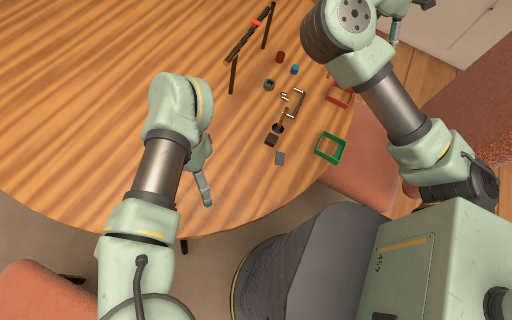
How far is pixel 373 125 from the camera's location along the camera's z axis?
1261 millimetres

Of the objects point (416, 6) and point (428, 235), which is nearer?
point (428, 235)

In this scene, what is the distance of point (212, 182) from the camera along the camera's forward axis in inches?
30.29

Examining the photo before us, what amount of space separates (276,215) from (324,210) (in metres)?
0.968

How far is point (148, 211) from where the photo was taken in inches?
10.48

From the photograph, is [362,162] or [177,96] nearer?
[177,96]

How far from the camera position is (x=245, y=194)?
2.530 feet

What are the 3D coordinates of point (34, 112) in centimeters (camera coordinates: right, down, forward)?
(-63.2, -13.5, 76.7)

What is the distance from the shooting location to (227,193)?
2.504 ft

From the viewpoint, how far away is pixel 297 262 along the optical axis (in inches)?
21.99

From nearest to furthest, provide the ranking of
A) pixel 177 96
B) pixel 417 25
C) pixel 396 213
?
pixel 177 96 < pixel 396 213 < pixel 417 25

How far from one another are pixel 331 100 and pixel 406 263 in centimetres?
65.9

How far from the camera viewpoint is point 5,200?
1.313 m

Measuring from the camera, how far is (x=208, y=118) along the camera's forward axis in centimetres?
36.5

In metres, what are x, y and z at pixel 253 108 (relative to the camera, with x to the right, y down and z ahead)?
(-0.008, -0.173, 0.905)

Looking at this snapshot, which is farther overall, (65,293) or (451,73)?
(451,73)

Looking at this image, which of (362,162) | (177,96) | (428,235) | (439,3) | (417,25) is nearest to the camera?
(177,96)

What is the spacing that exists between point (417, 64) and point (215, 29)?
6.709 feet

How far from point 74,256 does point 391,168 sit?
59.21 inches

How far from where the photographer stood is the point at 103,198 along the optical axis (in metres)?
0.700

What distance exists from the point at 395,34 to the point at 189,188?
62.9 centimetres

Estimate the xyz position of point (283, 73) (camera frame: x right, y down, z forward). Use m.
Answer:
(0.102, -0.320, 0.997)

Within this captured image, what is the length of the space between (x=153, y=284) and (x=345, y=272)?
0.399 metres
